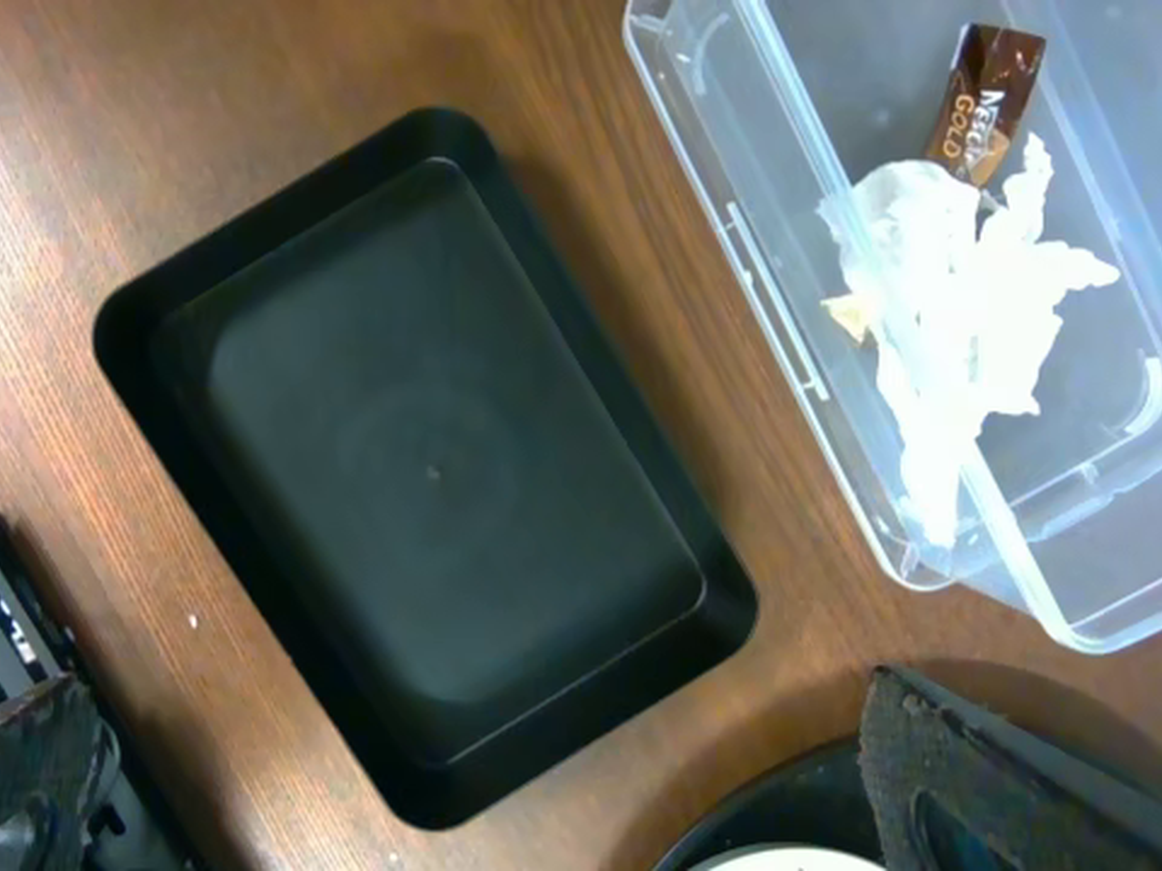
(1) How far from the camera would you say the shallow black tray at x=369, y=378 is?
Solution: 36.3 cm.
(2) What is the longest dimension of the shallow black tray at x=369, y=378?
Solution: 28.4 cm.
(3) Tell me if the shallow black tray at x=369, y=378 would slide into a 38 cm opening without touching the sides. (Y/N)
Solution: Y.
(4) Report the point-to-point distance between the shallow black tray at x=369, y=378 and the brown wrapper at x=998, y=59.
Solution: 32.2 cm.
